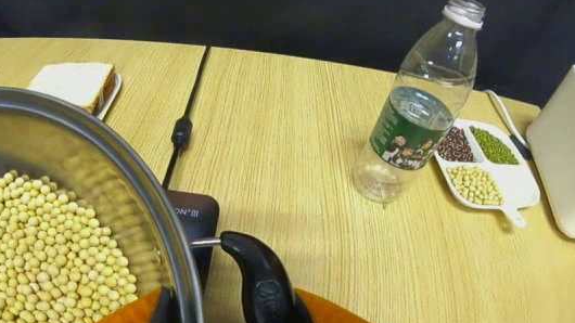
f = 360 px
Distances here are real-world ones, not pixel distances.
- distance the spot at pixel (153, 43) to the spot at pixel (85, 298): 488 millimeters
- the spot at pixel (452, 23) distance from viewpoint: 223 millimeters
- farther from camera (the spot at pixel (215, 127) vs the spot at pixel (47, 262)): The spot at pixel (215, 127)
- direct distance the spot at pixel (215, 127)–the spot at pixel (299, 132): 101 millimeters
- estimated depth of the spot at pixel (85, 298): 153 millimeters
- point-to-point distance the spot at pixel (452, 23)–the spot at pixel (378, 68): 418 millimeters
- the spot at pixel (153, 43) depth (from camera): 513 millimeters
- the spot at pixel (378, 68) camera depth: 630 millimeters
